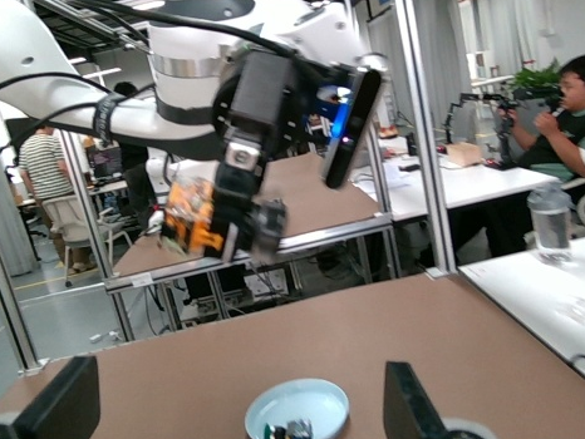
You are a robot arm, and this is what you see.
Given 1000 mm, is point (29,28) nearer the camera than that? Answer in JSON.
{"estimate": true}
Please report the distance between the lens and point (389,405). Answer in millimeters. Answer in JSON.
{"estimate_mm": 144}
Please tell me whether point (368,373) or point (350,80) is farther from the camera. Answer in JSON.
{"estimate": "point (368,373)"}
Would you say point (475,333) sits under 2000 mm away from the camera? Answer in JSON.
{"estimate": true}
